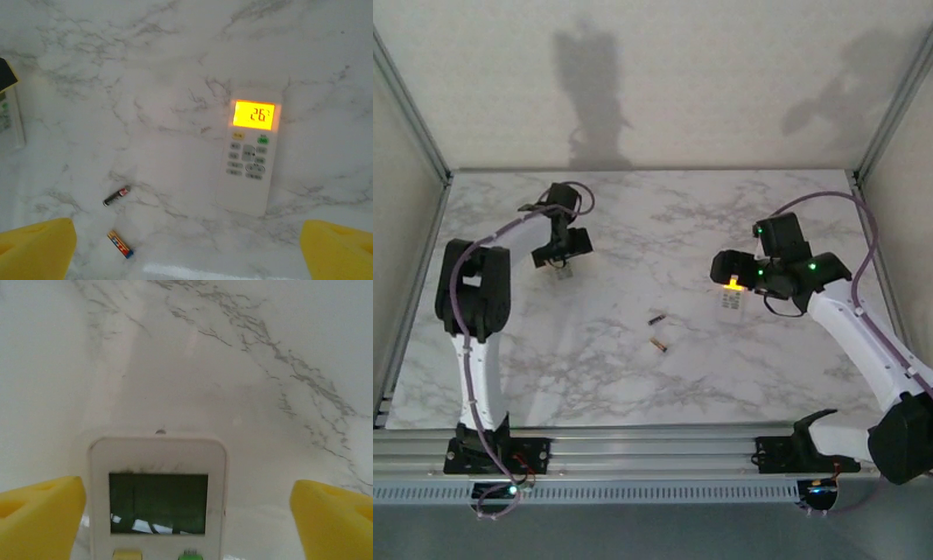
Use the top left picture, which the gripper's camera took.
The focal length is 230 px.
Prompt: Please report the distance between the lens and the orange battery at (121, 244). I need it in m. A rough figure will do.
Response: I'd estimate 0.29 meters.

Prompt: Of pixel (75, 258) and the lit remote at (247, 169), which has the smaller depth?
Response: The closer one is the lit remote at (247, 169).

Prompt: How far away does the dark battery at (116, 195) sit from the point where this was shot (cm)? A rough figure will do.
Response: About 30 centimeters from the camera.

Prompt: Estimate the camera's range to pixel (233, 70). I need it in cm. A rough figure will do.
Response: 27 centimeters.

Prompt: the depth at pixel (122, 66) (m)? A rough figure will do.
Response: Around 0.32 meters.

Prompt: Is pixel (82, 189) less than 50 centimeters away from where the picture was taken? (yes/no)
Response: Yes.

